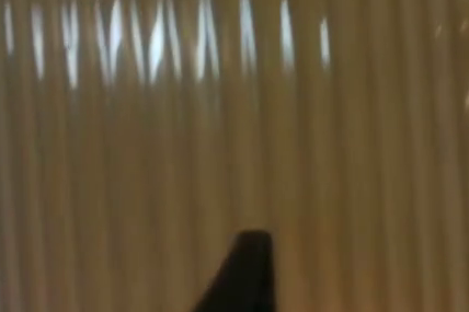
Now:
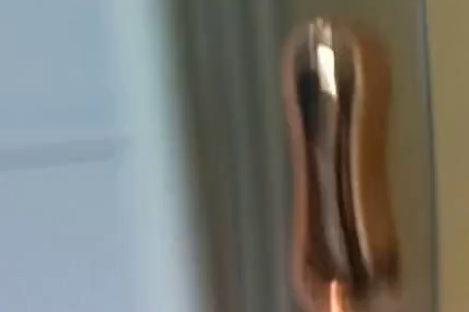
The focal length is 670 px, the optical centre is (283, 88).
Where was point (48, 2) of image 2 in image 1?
out of view
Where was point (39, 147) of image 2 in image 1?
out of view
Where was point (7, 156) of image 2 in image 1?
out of view
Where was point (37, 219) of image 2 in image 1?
out of view
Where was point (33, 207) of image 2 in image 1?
out of view
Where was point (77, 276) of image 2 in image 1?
out of view
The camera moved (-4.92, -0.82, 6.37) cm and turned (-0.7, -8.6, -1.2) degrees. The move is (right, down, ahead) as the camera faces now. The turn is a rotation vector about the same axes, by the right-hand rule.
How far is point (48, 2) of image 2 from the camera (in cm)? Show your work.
Match in image 1: out of view, so can't triangulate
Depth by eye ≈ 39.0 cm
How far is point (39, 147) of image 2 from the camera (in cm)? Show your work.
Match in image 1: out of view, so can't triangulate
Depth by eye ≈ 39.2 cm
